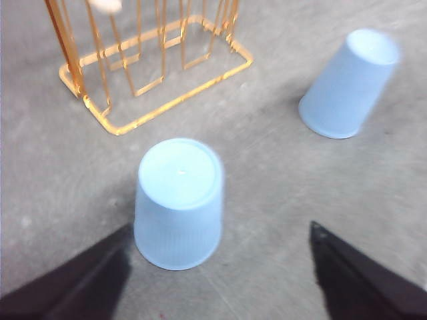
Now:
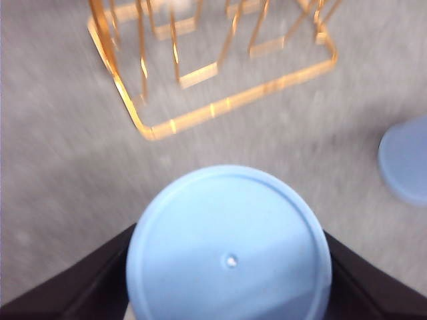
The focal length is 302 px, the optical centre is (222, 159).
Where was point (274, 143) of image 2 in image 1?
[218, 121]
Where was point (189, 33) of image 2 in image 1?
[135, 62]
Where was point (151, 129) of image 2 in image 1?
[119, 129]
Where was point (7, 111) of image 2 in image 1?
[3, 138]
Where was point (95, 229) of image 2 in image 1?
[87, 205]
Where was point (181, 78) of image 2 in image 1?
[136, 92]
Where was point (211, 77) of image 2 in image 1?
[159, 88]
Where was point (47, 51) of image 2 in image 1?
[28, 95]
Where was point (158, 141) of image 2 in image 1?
[127, 136]
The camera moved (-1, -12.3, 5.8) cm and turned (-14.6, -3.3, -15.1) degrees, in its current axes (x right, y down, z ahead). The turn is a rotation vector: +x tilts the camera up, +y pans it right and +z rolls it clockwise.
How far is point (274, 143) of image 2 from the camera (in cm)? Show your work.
Same point in image 1: (218, 121)
Lens distortion: small
Corrected for the turn = (218, 121) rotated by (14.6, 3.3, 15.1) degrees = (257, 42)
Shift in y = 42 - 143 = -101 px
Pixels from centre = 42 - 159 = -117 px
Depth = (focal length * move down - pixels from centre * move ahead) / shift = (302 * (-12.3) - (-117) * 5.8) / (-101) = (-3714.6 - (-678.6)) / (-101) = -3036 / (-101) = 30.1 cm
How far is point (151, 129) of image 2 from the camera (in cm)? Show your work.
Same point in image 1: (119, 129)
Lens distortion: small
Corrected for the turn = (119, 129) rotated by (14.6, 3.3, 15.1) degrees = (154, 24)
Shift in y = 24 - 129 = -105 px
Pixels from centre = 24 - 159 = -135 px
Depth = (focal length * move down - pixels from centre * move ahead) / shift = (302 * (-12.3) - (-135) * 5.8) / (-105) = (-3714.6 - (-783)) / (-105) = -2931.6 / (-105) = 27.9 cm
